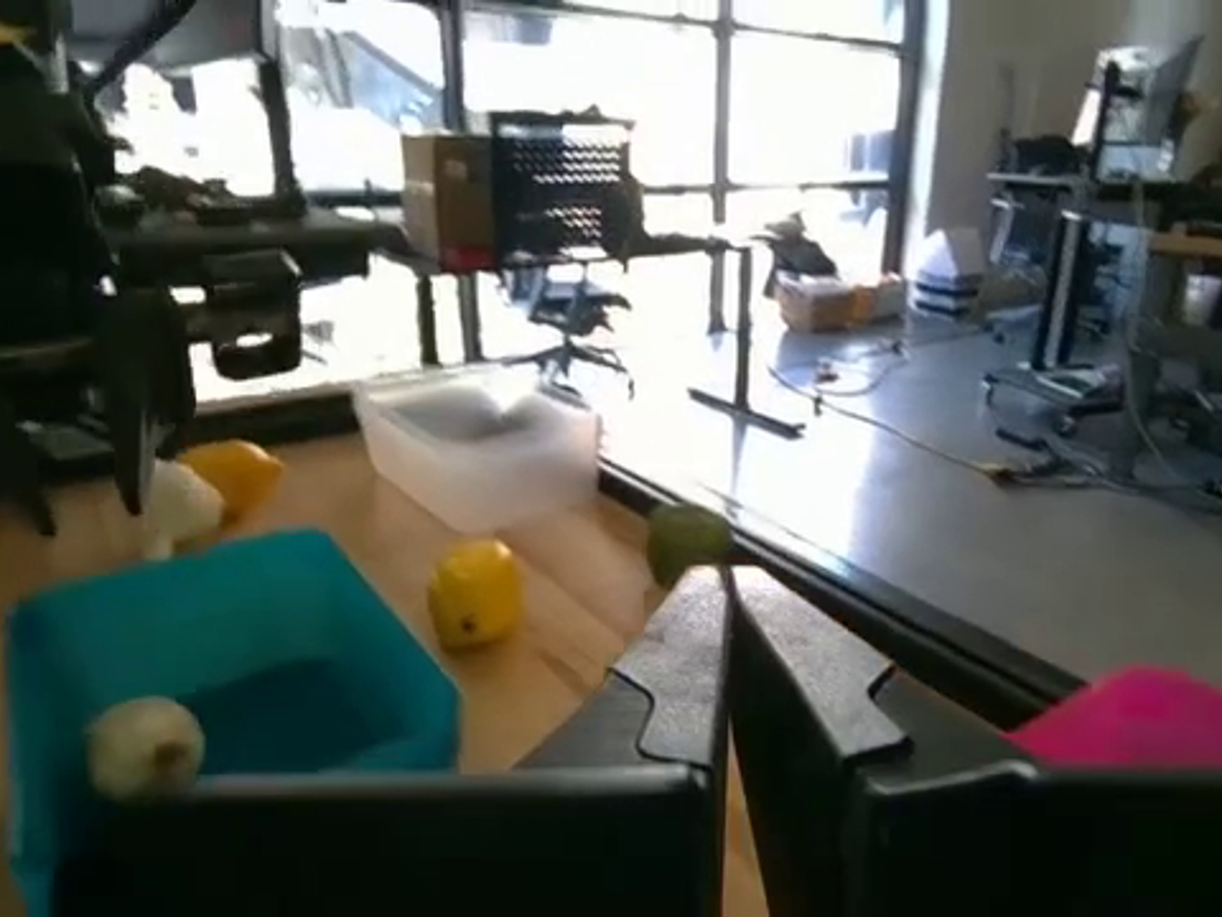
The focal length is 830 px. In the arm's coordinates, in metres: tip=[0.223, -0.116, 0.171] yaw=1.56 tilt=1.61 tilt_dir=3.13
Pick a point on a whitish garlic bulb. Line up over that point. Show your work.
Whitish garlic bulb: pixel (148, 742)
Spot straight below the gripper: below the picture
Offset right in the picture ≈ -0.197 m
Offset up in the picture ≈ 0.156 m
Picture right, in the arm's axes = (cos(yaw), sin(yaw)) = (cos(1.56), sin(1.56)) = (0.011, 1.000)
Picture up, in the arm's axes = (-sin(yaw), cos(yaw)) = (-1.000, 0.011)
Move = offset right × picture right + offset up × picture up = -0.197 × (0.011, 1.000) + 0.156 × (-1.000, 0.011) = (-0.158, -0.195) m
Goal = tip + move = (0.223, -0.116) + (-0.158, -0.195) = (0.065, -0.311) m
Length of the move = √((-0.158)² + (-0.195)²) = 0.251 m
Lined up to begin with (within 0.02 m)? 0.251 ≥ 0.02, so no
